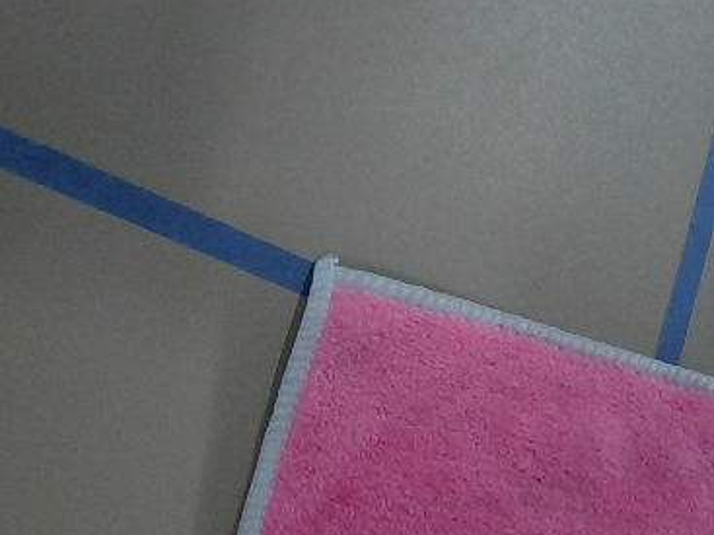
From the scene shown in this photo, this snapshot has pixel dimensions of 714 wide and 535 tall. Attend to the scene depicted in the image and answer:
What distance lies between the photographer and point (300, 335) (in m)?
0.263

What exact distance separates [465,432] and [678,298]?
0.091 meters

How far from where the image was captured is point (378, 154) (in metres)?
0.276

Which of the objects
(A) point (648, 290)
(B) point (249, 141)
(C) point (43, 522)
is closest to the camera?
(C) point (43, 522)

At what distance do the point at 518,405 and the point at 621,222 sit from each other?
0.073 meters

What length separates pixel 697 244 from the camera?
1.021 feet

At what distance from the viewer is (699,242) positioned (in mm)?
312

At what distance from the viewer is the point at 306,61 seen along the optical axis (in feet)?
0.887

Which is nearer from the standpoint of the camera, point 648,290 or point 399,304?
point 399,304

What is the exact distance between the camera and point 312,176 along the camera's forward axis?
270 millimetres

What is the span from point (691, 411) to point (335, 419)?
12.4 centimetres

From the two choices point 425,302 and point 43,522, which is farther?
point 425,302

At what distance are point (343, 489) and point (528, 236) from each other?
98 millimetres

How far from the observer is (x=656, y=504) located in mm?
296

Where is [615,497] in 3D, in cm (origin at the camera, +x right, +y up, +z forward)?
(8.3, -7.4, 29.2)

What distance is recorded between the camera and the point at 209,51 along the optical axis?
0.859ft

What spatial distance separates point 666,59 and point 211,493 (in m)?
0.209

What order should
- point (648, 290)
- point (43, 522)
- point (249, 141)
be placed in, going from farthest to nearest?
point (648, 290)
point (249, 141)
point (43, 522)

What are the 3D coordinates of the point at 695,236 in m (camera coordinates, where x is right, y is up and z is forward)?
(0.119, 0.011, 0.311)

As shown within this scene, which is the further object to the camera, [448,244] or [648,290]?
[648,290]

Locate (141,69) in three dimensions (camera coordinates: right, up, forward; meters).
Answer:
(-0.061, 0.056, 0.256)

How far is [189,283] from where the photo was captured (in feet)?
0.844

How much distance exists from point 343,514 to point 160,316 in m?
0.077
